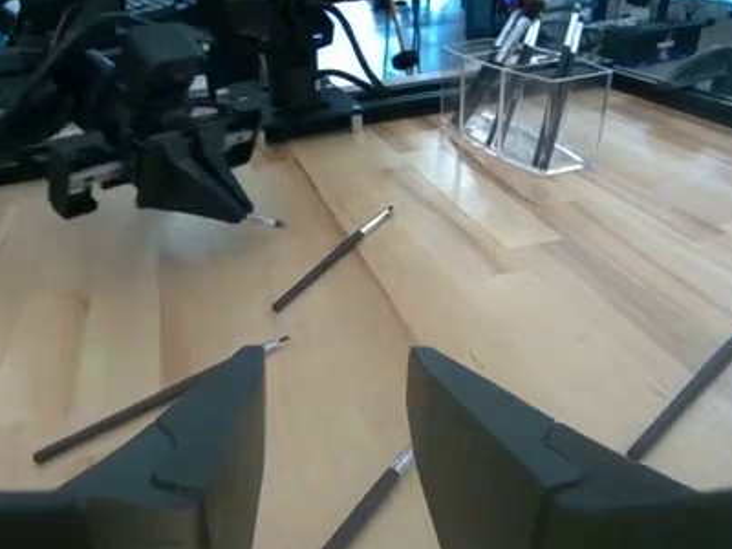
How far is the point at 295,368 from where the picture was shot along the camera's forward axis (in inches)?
12.29

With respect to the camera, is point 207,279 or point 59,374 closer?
point 59,374

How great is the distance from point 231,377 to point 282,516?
16.9cm

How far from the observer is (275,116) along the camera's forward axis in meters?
0.629

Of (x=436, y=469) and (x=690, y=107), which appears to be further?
(x=690, y=107)

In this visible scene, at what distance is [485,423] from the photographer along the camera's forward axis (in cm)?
7.8

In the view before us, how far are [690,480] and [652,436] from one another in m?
0.023

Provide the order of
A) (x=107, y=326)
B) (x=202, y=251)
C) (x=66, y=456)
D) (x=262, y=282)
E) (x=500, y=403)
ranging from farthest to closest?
1. (x=202, y=251)
2. (x=262, y=282)
3. (x=107, y=326)
4. (x=66, y=456)
5. (x=500, y=403)

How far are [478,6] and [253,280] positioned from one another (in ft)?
15.520

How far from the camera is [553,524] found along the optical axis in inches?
2.51

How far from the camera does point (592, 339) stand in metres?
0.331

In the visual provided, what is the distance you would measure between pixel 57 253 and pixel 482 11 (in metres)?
4.712

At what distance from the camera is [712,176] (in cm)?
50.2

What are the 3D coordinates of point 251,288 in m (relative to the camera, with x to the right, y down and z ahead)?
(-0.076, 0.009, 0.381)

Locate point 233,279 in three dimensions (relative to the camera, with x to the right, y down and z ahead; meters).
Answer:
(-0.090, 0.003, 0.391)

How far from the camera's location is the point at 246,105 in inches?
18.52

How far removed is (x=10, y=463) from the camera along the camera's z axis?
255 mm

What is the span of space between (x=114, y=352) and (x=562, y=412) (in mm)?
238

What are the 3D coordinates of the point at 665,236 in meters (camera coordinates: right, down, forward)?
(0.196, -0.025, 0.422)

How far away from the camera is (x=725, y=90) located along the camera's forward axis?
67.7cm

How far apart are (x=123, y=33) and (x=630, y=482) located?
1.410 feet

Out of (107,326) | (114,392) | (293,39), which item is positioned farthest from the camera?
(293,39)
